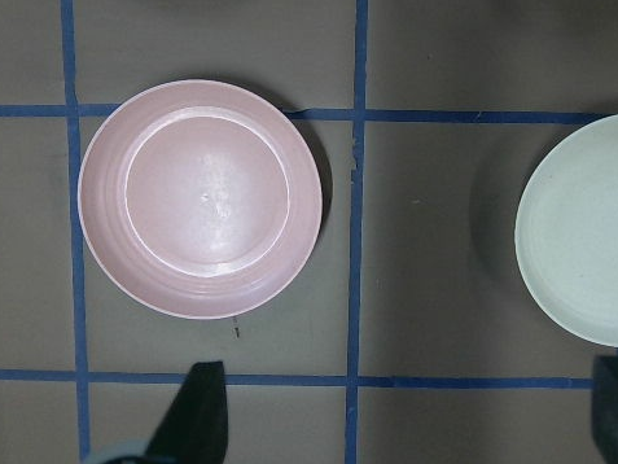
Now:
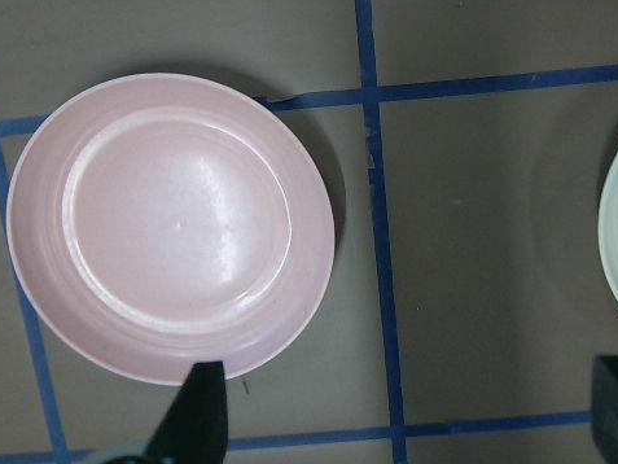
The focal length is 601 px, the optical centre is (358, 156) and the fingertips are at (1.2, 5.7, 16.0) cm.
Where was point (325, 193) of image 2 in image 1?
[319, 184]
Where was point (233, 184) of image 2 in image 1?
[250, 170]
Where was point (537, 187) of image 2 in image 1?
[474, 197]
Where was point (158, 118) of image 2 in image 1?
[202, 114]
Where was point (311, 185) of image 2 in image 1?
[308, 177]
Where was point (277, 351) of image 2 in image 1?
[266, 300]
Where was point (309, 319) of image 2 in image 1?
[292, 278]
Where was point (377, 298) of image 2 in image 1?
[348, 270]
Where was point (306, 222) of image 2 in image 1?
[301, 205]
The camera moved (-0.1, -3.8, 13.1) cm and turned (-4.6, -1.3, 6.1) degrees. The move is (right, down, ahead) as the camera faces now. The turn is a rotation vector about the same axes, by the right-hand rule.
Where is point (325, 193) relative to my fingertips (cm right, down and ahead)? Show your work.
In image 1: (319, 184)
Lens distortion: small
With the camera's turn undone = (319, 184) rotated by (4.6, 1.3, -6.1) degrees = (333, 139)
Disparity in y = 139 − 193 = -54 px
Pixels from centre = 139 − 156 = -17 px
Depth = (focal length × move down − pixels from centre × move ahead) / disparity = (601 × (-3.8) − (-17) × 13.1) / (-54) = (-2283.8 − (-222.7)) / (-54) = -2061.1 / (-54) = 38.2 cm
Right of the camera = (x − centre x) × depth / focal length = (325 − 358) × 38.2 / 601 = -2.1 cm
Down from the camera = (y − centre y) × depth / focal length = (193 − 156) × 38.2 / 601 = 2.4 cm
Offset = (right, down, depth) − fingertips = (-2.1, 2.4, 38.2) − (1.2, 5.7, 16.0) = (-3.3, -3.3, 22.2) cm
Between the fingers? no
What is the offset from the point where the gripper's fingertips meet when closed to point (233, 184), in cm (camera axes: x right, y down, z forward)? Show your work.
In image 1: (250, 170)
Lens distortion: small
With the camera's turn undone = (250, 170) rotated by (4.6, 1.3, -6.1) degrees = (263, 132)
Disparity in y = 132 − 184 = -52 px
Pixels from centre = 132 − 156 = -24 px
Depth = (focal length × move down − pixels from centre × move ahead) / disparity = (601 × (-3.8) − (-24) × 13.1) / (-52) = (-2283.8 − (-314.4)) / (-52) = -1969.4 / (-52) = 37.9 cm
Right of the camera = (x − centre x) × depth / focal length = (233 − 358) × 37.9 / 601 = -7.9 cm
Down from the camera = (y − centre y) × depth / focal length = (184 − 156) × 37.9 / 601 = 1.8 cm
Offset = (right, down, depth) − fingertips = (-7.9, 1.8, 37.9) − (1.2, 5.7, 16.0) = (-9.1, -3.9, 21.9) cm
Between the fingers? no
